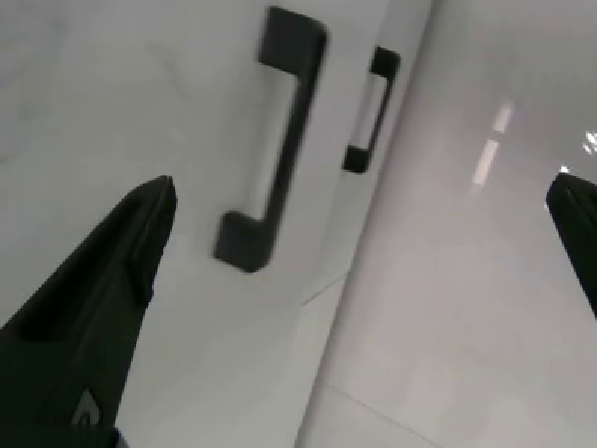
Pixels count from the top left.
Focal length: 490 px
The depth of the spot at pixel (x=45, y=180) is 18.6cm.
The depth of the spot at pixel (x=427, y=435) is 66.2cm.
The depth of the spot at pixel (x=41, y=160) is 18.2cm.
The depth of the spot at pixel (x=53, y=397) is 7.3cm.
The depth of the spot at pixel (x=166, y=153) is 22.8cm.
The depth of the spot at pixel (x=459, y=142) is 59.1cm.
